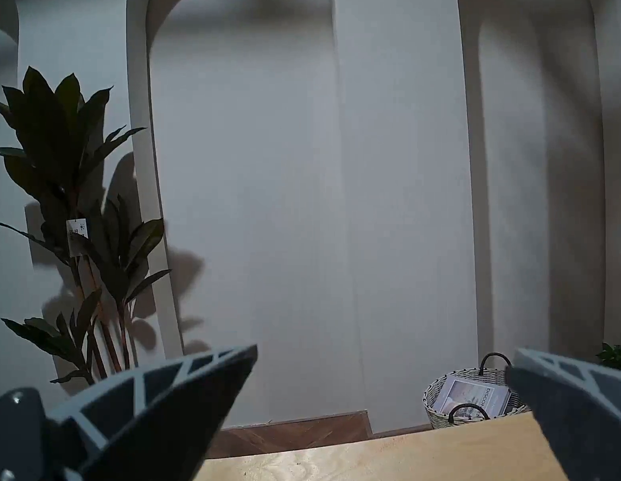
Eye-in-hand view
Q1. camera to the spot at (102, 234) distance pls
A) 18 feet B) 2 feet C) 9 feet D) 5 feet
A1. D

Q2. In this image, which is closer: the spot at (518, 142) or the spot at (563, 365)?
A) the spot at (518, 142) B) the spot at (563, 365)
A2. B

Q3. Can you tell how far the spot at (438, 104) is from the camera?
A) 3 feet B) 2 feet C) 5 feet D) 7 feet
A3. C

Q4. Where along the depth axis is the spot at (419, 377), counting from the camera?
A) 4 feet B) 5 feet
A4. B

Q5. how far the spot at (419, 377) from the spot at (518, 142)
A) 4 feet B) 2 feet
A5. A

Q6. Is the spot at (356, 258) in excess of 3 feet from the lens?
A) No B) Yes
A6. B

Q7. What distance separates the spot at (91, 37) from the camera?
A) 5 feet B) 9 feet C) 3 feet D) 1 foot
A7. A

